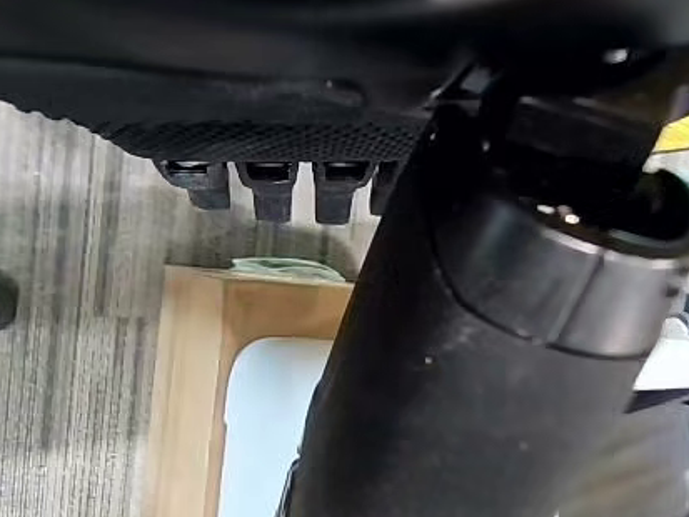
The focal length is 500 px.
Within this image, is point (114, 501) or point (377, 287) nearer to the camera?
point (377, 287)

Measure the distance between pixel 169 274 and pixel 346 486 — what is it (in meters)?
0.50

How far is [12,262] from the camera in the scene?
1.581 feet

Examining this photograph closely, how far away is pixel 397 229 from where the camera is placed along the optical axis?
0.08m

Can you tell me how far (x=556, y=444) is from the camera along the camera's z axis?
0.253 ft

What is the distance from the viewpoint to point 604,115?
62 millimetres

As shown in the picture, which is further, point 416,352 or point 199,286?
point 199,286

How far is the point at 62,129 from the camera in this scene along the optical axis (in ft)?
1.61

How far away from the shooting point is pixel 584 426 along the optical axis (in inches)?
2.98

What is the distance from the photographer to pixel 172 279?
0.55 metres

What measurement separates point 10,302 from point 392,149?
20.41 inches

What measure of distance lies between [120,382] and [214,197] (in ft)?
1.50

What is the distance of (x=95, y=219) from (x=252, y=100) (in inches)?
20.06

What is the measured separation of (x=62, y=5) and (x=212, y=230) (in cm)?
53.5

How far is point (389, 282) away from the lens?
0.08 metres

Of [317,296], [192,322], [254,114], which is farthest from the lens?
[192,322]

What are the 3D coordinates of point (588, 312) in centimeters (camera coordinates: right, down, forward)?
(3.1, 0.7, 6.7)

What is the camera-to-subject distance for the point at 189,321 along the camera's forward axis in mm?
524

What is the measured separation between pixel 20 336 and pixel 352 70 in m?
0.55

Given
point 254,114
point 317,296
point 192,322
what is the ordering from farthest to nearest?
1. point 192,322
2. point 317,296
3. point 254,114

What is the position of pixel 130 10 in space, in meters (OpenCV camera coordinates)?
(-0.022, -0.026, 0.051)

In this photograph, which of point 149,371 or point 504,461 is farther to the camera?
point 149,371

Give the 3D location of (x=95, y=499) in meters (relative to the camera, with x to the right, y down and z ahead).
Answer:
(-0.267, 0.258, 0.538)
